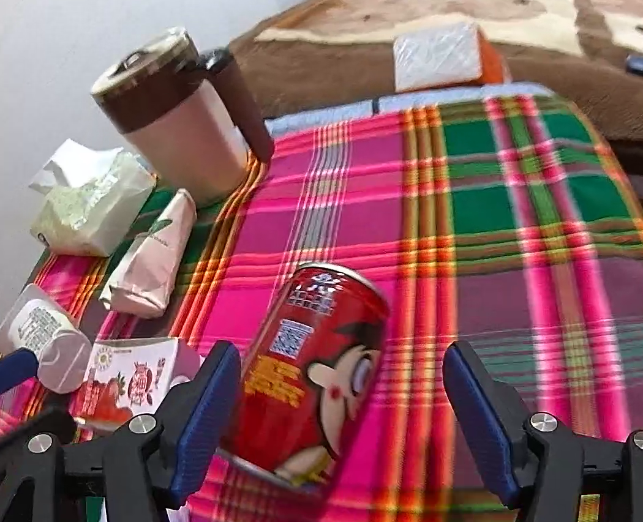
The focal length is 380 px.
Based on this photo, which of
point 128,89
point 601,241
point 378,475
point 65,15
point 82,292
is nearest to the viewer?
point 378,475

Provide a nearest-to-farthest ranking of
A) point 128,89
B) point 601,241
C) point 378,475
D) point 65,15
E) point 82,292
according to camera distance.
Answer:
point 378,475, point 601,241, point 128,89, point 82,292, point 65,15

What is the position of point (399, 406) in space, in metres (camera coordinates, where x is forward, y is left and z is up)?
(0.150, -0.032, -0.061)

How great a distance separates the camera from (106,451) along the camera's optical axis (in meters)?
0.063

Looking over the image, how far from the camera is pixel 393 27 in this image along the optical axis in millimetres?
598

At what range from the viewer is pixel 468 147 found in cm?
23.8

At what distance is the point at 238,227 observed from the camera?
10.40 inches

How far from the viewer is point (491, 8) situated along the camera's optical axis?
1.887 feet

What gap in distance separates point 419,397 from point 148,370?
124 millimetres

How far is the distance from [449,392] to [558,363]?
65 millimetres

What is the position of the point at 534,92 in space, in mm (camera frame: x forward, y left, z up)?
(245, -168, 135)

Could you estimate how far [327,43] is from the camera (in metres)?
0.596

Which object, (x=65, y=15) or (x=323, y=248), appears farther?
(x=65, y=15)

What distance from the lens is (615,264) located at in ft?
0.483

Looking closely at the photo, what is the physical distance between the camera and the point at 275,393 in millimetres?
123

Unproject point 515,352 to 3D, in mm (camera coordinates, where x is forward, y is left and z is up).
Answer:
(144, -83, -40)

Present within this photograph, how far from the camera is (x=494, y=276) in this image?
0.172 meters

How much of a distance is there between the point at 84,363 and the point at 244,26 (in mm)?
1636

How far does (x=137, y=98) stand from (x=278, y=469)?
0.237m

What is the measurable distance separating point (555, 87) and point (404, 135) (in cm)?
24.0

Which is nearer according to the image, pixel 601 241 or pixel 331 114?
pixel 601 241

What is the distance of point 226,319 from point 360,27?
654mm

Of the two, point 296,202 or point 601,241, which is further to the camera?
point 296,202
